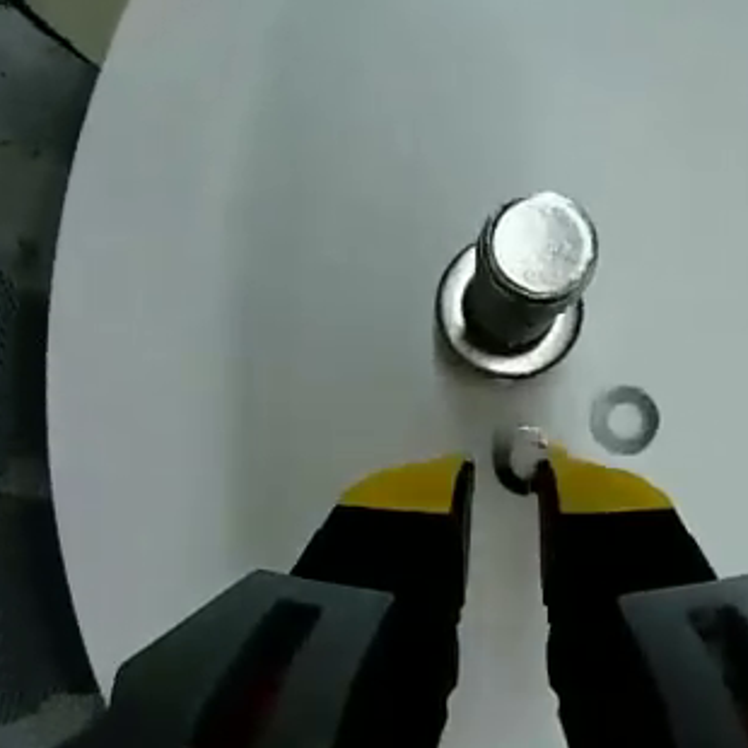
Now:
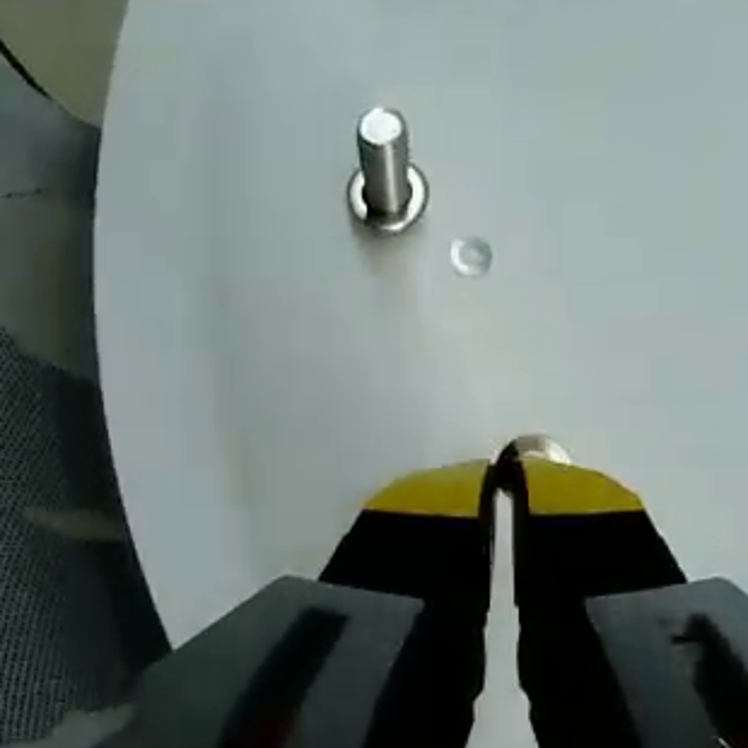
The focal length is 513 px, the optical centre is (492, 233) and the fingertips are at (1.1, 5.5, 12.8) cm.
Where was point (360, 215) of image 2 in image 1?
[452, 329]
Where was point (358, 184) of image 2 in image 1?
[458, 285]
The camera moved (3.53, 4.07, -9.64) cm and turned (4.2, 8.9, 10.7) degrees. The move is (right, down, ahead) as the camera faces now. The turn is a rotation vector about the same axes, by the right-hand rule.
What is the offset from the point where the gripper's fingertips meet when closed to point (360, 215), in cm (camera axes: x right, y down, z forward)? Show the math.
Same point in image 1: (452, 329)
Lens distortion: small
Corrected for the turn = (452, 329) rotated by (-4.2, -8.9, -10.7) degrees = (392, 385)
Disparity in y = 385 − 215 = 170 px
Pixels from centre = 385 − 233 = 152 px
Depth = (focal length × move down − pixels from centre × move ahead) / disparity = (513 × 4.07 − 152 × (-9.64)) / 170 = (2087.91 − (-1465.28)) / 170 = 3553.19 / 170 = 20.9 cm
Right of the camera = (x − centre x) × depth / focal length = (360 − 492) × 20.9 / 513 = -5.4 cm
Down from the camera = (y − centre y) × depth / focal length = (215 − 233) × 20.9 / 513 = -0.7 cm
Offset = (right, down, depth) − fingertips = (-5.4, -0.7, 20.9) − (1.1, 5.5, 12.8) = (-6.5, -6.2, 8.1) cm
If I closed now, would that point be between the fingertips? no
